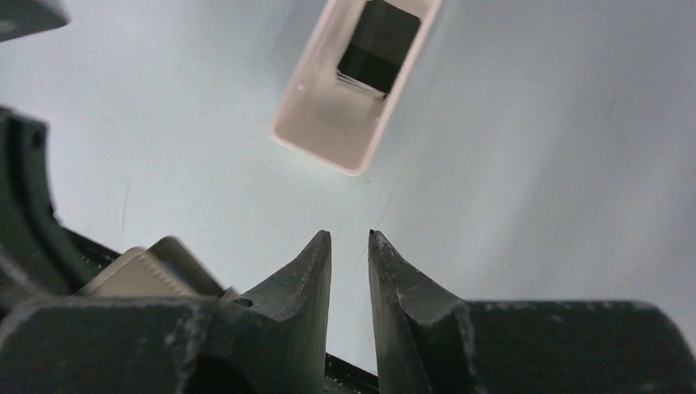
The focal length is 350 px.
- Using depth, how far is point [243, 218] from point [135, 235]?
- 0.115 m.
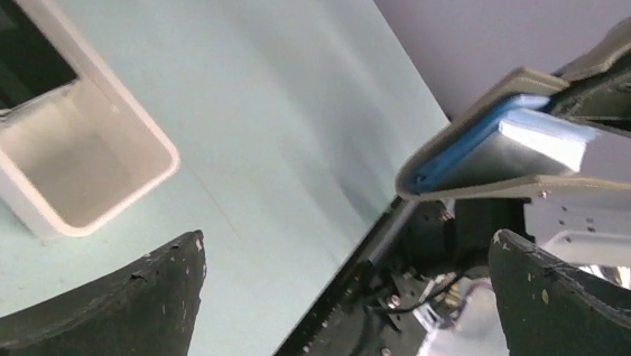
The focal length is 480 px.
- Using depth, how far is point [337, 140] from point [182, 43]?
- 0.201 m.
